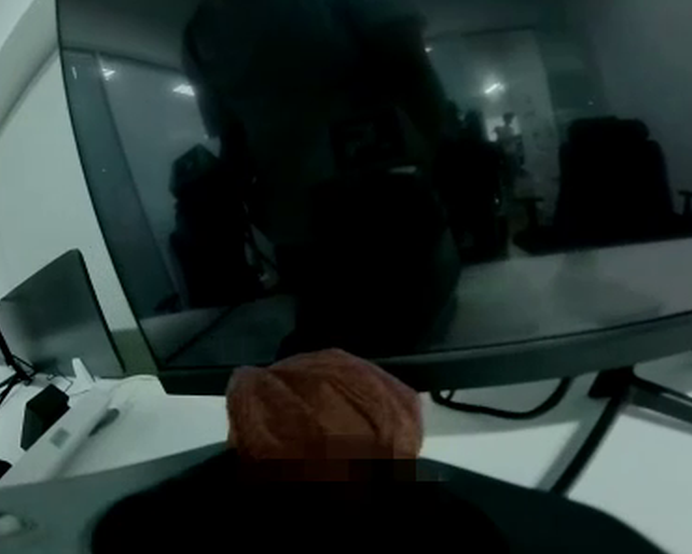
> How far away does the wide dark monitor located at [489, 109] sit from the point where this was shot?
7.8 cm
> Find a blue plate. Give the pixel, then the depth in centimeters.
no blue plate in this image
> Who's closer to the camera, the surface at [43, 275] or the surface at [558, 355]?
the surface at [558, 355]
